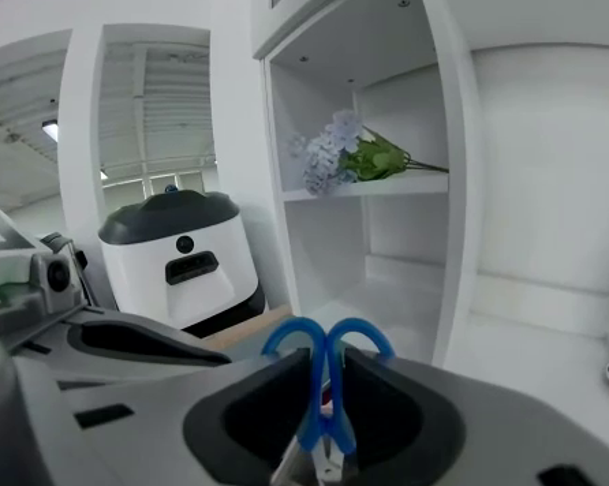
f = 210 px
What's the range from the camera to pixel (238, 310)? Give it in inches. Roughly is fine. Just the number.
29
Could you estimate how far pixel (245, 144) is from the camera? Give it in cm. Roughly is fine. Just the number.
94
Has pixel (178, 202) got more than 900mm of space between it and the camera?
no
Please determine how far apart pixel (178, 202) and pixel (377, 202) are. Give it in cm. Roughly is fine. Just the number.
59
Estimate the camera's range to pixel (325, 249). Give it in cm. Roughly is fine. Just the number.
42
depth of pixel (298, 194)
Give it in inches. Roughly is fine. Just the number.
12
